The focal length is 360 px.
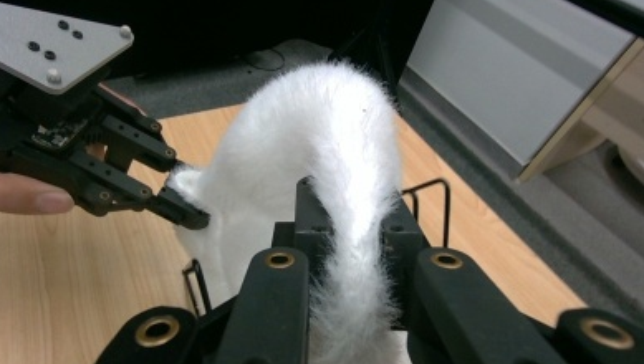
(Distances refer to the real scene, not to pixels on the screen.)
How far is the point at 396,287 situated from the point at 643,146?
1.380 m

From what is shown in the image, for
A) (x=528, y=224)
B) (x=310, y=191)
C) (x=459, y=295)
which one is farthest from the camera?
(x=528, y=224)

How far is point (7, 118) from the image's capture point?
0.182m

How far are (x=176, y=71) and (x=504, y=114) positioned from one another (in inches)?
53.12

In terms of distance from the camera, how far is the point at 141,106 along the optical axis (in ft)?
4.398

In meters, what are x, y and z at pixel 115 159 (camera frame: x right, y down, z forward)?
(-0.145, -0.016, 0.246)

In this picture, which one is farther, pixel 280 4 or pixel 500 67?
pixel 280 4

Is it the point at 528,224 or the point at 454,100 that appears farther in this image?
the point at 454,100

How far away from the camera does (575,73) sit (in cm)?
115.7

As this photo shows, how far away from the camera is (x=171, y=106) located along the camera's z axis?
1369mm

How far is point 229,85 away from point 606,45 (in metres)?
1.317

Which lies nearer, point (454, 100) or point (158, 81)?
point (158, 81)

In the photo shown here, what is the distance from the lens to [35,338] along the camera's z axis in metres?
0.281

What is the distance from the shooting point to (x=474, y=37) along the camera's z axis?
1.409m

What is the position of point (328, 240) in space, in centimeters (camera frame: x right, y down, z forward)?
(0.2, 1.4, 8.6)

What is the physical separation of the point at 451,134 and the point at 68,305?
1514mm

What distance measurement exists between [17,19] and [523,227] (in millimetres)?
1423

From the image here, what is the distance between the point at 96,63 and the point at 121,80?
4.844 feet

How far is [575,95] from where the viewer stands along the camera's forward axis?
1176mm

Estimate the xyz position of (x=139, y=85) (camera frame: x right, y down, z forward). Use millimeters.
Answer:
(-734, -391, 1421)

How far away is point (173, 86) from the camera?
4.775ft

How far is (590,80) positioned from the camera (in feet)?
3.706

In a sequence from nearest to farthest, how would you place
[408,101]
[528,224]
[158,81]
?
[528,224]
[158,81]
[408,101]
